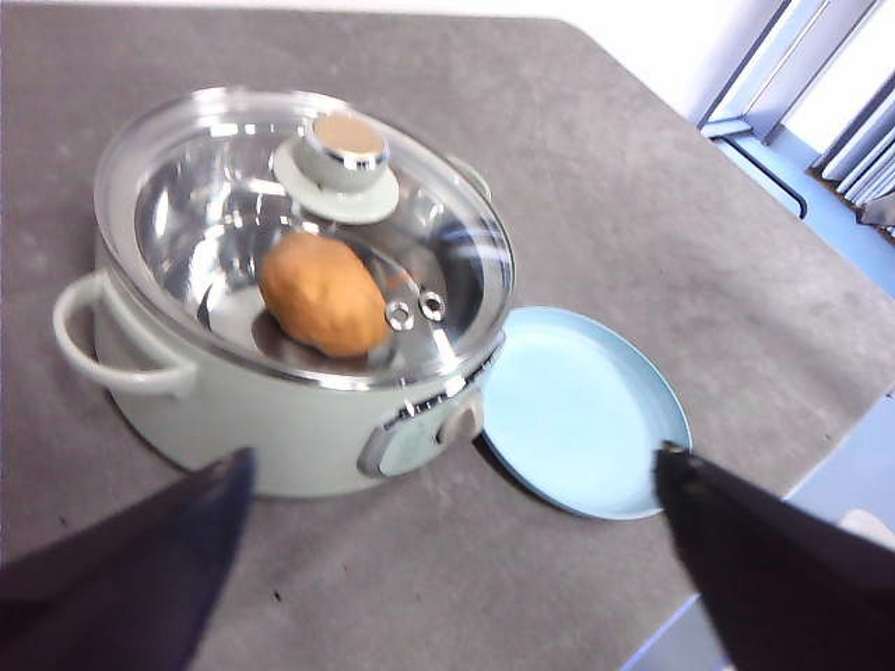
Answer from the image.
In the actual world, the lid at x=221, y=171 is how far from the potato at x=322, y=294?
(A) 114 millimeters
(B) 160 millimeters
A
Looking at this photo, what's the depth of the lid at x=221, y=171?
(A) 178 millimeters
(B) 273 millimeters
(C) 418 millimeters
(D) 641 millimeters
C
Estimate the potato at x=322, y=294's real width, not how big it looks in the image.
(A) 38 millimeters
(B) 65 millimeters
B
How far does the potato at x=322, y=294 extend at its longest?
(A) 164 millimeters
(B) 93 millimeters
B
